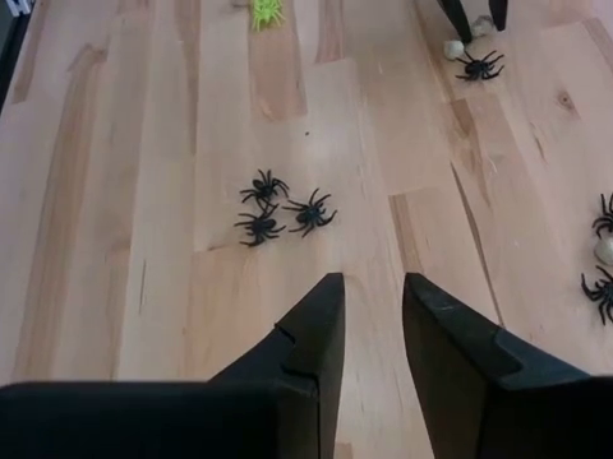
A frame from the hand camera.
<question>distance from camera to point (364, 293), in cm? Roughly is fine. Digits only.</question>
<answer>24</answer>
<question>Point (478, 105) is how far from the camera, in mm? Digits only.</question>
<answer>272</answer>
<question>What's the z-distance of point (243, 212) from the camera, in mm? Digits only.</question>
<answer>282</answer>
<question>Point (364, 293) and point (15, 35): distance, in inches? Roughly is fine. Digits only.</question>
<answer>18</answer>
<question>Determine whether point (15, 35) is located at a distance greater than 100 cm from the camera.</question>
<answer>no</answer>
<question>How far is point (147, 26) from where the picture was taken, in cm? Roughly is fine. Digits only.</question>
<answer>40</answer>
